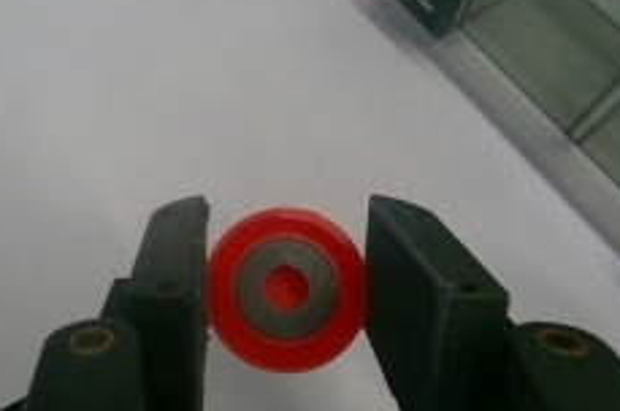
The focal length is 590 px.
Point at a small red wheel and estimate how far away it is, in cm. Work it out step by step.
Pixel: (285, 266)
Endpoints: (286, 209), (286, 371)
Apparent span = 371 - 209 = 162 px
True span: about 2.5 cm
Distance = focal length * true span / apparent span = 590 * 2.5 / 162 = 9.1 cm
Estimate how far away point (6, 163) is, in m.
0.175
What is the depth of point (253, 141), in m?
0.171
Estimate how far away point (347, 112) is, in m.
0.172
